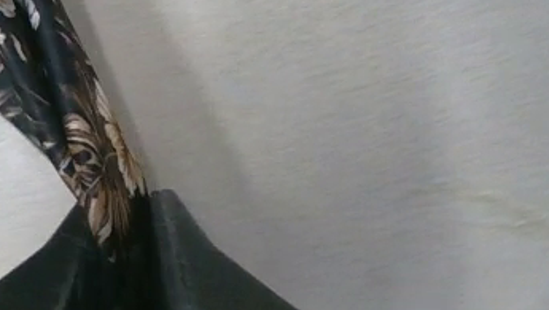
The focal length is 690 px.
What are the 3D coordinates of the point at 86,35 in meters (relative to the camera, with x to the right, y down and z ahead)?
(-0.040, -0.026, 0.144)

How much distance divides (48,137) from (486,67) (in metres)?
0.091

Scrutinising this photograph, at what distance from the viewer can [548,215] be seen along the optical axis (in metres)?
0.167

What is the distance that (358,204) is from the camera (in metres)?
0.162

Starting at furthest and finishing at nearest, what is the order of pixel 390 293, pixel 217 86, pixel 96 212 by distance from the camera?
pixel 390 293 → pixel 217 86 → pixel 96 212

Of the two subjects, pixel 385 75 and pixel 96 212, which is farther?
pixel 385 75

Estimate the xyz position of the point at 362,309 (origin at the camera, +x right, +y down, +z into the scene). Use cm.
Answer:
(2.0, 3.6, 17.2)

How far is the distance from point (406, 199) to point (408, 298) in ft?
0.083

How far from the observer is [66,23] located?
0.133 meters

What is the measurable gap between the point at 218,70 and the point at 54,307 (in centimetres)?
7.9

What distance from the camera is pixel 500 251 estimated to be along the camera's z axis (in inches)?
6.67

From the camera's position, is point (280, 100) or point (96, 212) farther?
point (280, 100)

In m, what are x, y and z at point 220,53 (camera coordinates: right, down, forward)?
(-0.012, -0.022, 0.148)

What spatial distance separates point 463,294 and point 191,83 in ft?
0.265

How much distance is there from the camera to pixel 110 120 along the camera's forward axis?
5.38 inches

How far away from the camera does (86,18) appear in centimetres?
14.2

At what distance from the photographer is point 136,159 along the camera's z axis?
6.04 inches

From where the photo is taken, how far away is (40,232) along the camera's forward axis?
15.9cm

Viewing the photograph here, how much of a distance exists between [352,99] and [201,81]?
0.032 m

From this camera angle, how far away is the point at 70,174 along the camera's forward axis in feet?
0.419

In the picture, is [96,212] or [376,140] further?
[376,140]

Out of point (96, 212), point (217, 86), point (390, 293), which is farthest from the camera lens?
point (390, 293)
